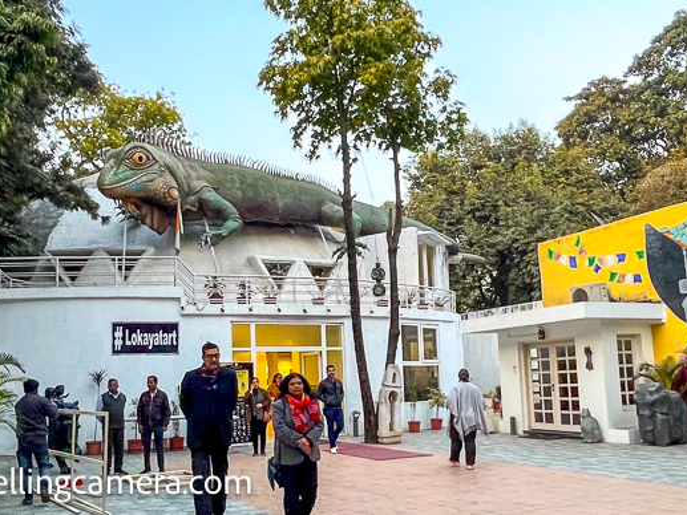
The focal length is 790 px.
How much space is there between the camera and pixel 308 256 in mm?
22064

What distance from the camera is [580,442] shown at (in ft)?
47.0

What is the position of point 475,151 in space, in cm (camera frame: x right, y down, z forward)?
(572, -459, 3433)

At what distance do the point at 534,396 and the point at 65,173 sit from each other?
12.4m

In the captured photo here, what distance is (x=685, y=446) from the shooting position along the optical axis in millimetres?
13067

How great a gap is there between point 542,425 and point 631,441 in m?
2.57

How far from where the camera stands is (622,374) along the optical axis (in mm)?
14681

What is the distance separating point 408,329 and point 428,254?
16.6 ft

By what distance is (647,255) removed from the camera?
1491 centimetres

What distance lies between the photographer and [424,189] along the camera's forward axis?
33921mm

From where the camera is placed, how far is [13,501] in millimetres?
9053

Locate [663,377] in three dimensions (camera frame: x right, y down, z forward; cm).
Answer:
(566, 213, 1387)

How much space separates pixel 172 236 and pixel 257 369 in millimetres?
4796

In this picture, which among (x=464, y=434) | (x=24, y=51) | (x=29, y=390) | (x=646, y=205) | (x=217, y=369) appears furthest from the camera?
(x=646, y=205)

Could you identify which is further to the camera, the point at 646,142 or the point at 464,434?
the point at 646,142

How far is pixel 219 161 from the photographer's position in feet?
70.6

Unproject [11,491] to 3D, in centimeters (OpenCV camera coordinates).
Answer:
(-404, 285, 975)

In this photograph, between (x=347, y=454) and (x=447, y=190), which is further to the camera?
(x=447, y=190)

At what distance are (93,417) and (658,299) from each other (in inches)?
432

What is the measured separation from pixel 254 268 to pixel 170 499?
12360 mm

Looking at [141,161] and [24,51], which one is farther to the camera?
[141,161]

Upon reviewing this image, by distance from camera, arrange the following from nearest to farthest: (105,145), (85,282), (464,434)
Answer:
(464,434) < (85,282) < (105,145)

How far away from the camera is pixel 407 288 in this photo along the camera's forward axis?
20947 millimetres
